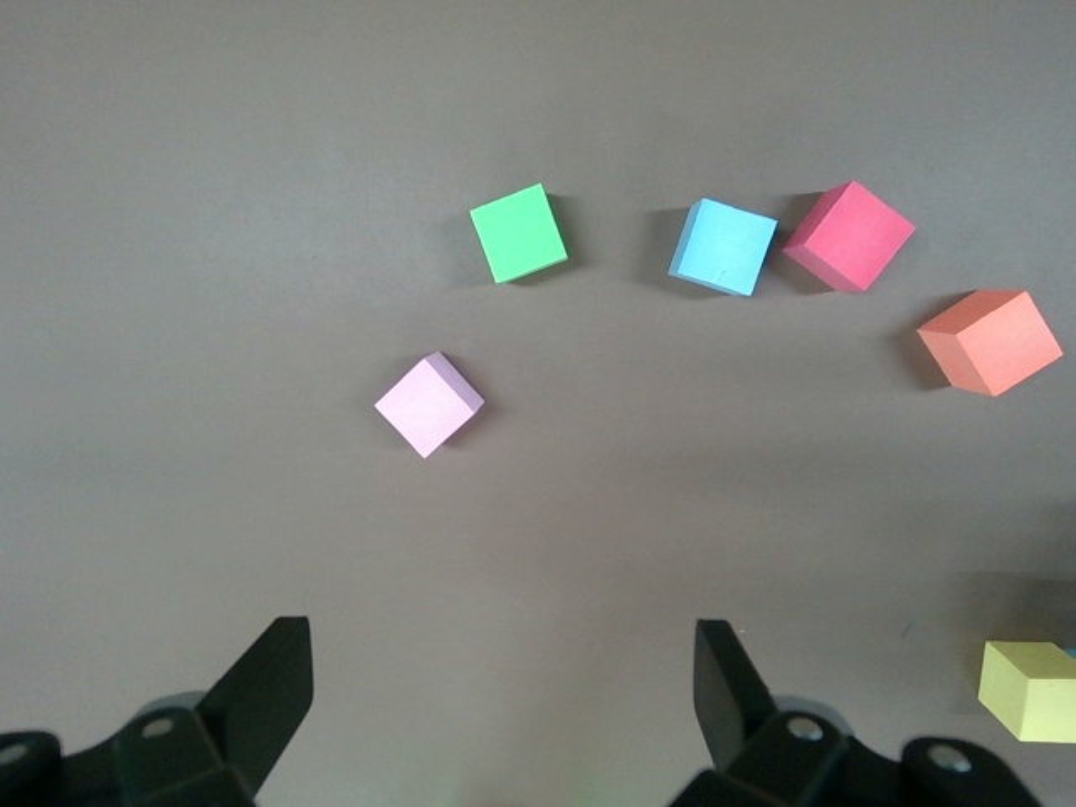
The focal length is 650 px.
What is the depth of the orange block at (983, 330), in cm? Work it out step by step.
Actual size ≈ 8.3 cm
Endpoints: (963, 298), (1016, 382)
Size in the image = √((1016 − 963)² + (382 − 298)²) = 99 px
Distance from the camera = focal length × actual size / size in the image = 650 × 8.3 / 99 = 54.5 cm
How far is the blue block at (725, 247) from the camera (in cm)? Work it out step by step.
Actual size ≈ 6.6 cm
Endpoints: (682, 234), (764, 260)
Size in the image = √((764 − 682)² + (260 − 234)²) = 86 px
Distance from the camera = focal length × actual size / size in the image = 650 × 6.6 / 86 = 49.9 cm
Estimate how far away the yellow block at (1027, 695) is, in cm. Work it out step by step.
Actual size ≈ 8.4 cm
Endpoints: (1027, 643), (1027, 740)
Size in the image = 740 − 643 = 97 px
Distance from the camera = focal length × actual size / size in the image = 650 × 8.4 / 97 = 56.3 cm
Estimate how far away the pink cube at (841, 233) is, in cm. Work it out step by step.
Actual size ≈ 7.0 cm
Endpoints: (812, 210), (884, 266)
Size in the image = √((884 − 812)² + (266 − 210)²) = 91 px
Distance from the camera = focal length × actual size / size in the image = 650 × 7.0 / 91 = 50.0 cm
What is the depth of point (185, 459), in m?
0.62
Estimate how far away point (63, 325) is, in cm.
60.4
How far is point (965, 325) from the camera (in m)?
0.51
